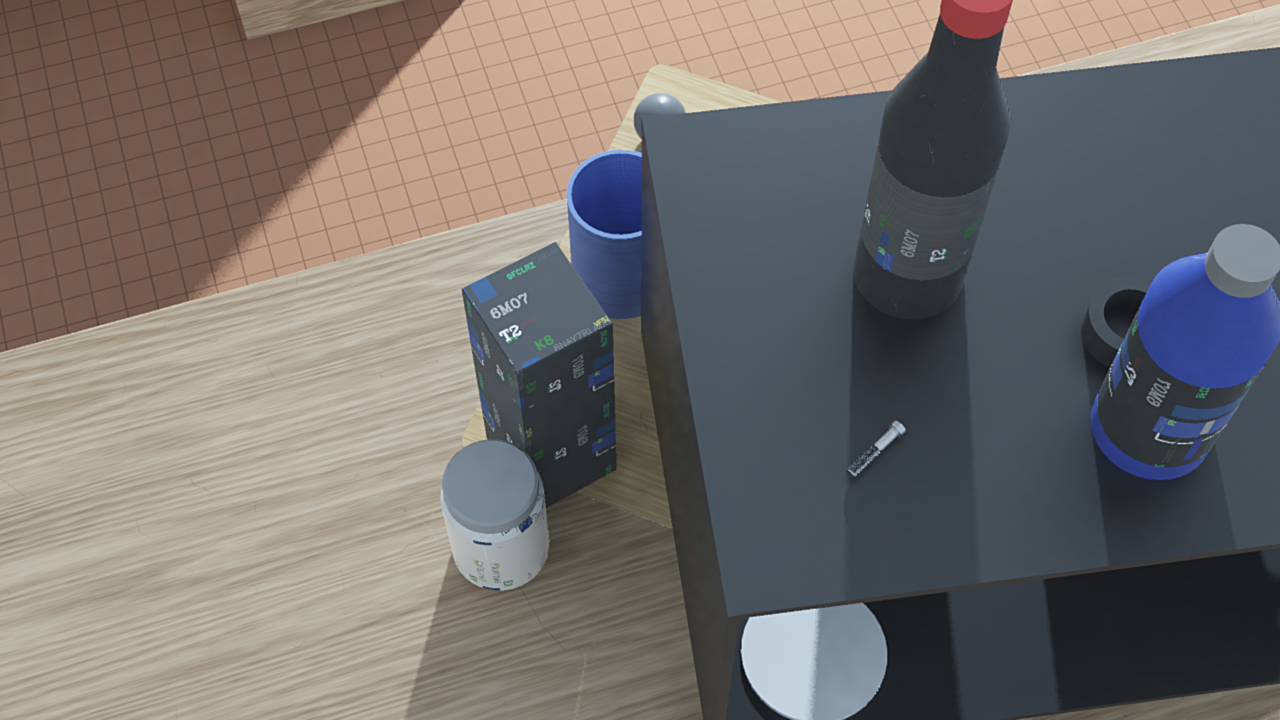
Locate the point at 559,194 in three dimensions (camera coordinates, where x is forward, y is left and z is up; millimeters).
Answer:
(2125, 98, 201)

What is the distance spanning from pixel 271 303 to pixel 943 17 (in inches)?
24.42

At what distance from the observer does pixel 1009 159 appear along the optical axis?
989mm

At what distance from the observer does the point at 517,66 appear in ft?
7.287

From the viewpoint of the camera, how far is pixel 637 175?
118.7cm

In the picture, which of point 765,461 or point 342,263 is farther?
point 342,263

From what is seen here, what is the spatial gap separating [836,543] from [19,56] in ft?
5.538

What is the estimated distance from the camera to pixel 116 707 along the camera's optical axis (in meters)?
1.088

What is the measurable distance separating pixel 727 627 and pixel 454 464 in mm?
253

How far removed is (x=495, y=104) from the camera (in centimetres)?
219.2

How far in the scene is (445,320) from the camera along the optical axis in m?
1.224

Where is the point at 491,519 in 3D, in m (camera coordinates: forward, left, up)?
(1.038, 0.088, -0.094)

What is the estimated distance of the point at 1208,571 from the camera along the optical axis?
112.6 cm

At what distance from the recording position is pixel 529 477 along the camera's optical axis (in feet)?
3.448

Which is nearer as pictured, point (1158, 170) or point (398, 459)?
point (1158, 170)

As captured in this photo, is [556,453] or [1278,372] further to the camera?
[556,453]

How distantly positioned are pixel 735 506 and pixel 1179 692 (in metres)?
0.374
